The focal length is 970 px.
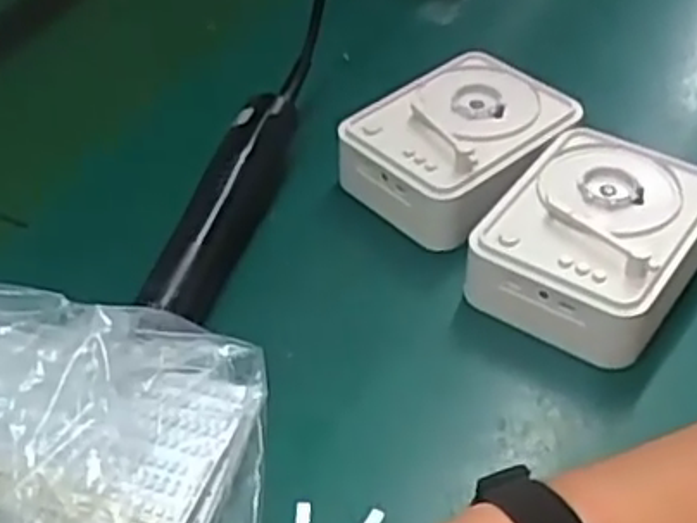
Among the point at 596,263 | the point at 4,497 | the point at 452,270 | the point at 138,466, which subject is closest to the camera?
the point at 4,497

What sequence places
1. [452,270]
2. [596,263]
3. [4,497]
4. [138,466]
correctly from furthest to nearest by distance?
[452,270] → [596,263] → [138,466] → [4,497]

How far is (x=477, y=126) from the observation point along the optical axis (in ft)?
1.882

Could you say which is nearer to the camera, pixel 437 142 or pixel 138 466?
pixel 138 466

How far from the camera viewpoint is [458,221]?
21.47 inches

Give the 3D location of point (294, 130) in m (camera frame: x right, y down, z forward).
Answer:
(-0.034, -0.083, 0.610)

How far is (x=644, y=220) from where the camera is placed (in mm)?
516

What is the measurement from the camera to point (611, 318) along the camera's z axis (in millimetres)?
476

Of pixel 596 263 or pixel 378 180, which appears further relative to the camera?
pixel 378 180

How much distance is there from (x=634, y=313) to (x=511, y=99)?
173 millimetres

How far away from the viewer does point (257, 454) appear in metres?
0.458

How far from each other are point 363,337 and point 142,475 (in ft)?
0.478

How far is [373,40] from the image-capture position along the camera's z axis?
2.396ft

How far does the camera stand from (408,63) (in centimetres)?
72.6

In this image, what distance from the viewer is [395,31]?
749mm

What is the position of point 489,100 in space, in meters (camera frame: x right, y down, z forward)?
(0.085, -0.097, 0.592)

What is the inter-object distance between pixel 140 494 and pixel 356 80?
0.365 m

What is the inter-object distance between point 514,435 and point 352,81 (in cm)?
31.0

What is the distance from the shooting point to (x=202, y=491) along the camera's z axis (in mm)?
442

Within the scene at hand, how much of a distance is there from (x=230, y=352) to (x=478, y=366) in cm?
13.2

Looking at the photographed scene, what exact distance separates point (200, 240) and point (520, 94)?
8.55 inches

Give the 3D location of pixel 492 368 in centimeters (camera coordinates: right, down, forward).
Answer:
(7.5, 5.6, 51.2)

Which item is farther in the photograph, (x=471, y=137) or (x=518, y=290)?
(x=471, y=137)
